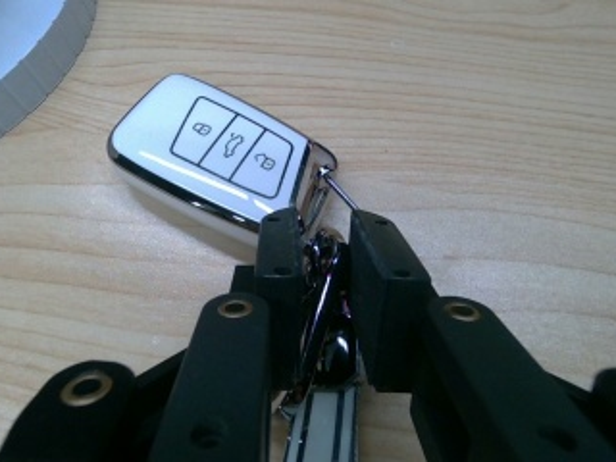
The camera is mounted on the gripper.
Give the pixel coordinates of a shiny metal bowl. I don't see the shiny metal bowl anywhere in the frame.
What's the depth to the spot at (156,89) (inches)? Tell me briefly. Estimated at 5.0 inches.
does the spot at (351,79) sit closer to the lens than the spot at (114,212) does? Nope.
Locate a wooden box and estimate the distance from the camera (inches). No wooden box in view, so I can't say.
